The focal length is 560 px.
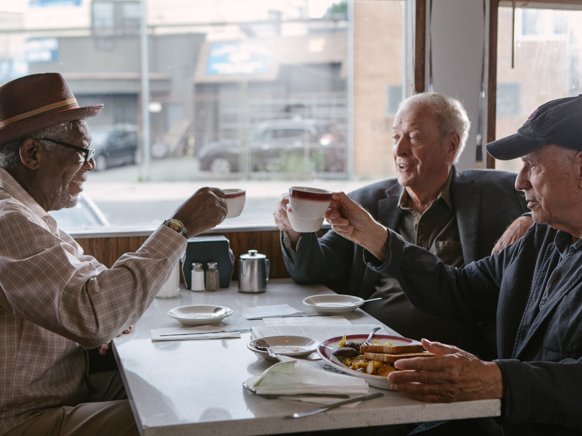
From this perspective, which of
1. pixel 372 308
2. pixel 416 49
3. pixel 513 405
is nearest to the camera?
pixel 513 405

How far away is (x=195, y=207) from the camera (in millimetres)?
1674

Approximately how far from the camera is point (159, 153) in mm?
3452

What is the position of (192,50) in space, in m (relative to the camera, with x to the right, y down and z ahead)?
(-0.58, -0.99, 3.27)

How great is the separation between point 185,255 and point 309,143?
1.56 meters

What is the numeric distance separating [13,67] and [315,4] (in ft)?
5.48

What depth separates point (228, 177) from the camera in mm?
3528

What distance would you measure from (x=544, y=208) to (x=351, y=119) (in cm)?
189

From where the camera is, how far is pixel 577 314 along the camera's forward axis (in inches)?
57.3

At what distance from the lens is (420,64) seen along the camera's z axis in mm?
3029

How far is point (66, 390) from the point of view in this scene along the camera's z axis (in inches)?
64.2

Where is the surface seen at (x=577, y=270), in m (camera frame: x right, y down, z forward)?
(0.78, 0.14, 1.53)

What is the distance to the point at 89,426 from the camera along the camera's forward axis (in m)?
1.49

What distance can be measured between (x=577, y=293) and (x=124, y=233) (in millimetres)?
1930

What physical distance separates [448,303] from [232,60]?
2.11 m

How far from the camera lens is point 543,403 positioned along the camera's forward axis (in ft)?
4.22

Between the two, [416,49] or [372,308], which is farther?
[416,49]

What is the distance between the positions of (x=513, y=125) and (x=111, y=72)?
2249mm

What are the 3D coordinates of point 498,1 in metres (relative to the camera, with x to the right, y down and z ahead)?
(1.12, -1.16, 3.01)

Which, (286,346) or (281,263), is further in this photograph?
(281,263)

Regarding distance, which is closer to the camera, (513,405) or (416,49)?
(513,405)

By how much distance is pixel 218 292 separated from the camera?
2385 millimetres

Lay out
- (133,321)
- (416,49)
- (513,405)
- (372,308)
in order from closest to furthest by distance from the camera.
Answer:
(513,405), (133,321), (372,308), (416,49)
